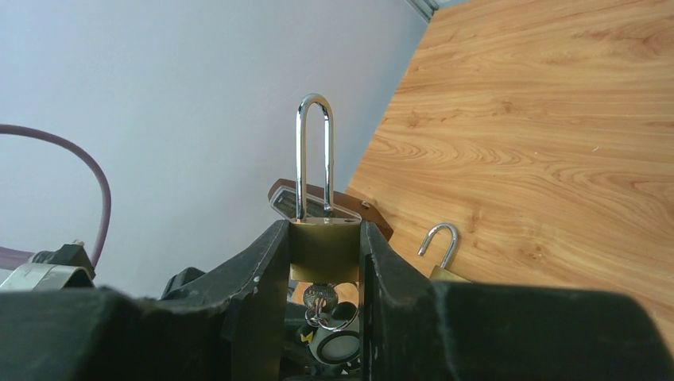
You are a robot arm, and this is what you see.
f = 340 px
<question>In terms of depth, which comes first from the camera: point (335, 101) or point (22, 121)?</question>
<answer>point (22, 121)</answer>
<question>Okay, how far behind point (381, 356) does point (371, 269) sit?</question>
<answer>0.021 m</answer>
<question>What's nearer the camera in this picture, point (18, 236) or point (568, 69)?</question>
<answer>point (568, 69)</answer>
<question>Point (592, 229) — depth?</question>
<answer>0.350 m</answer>
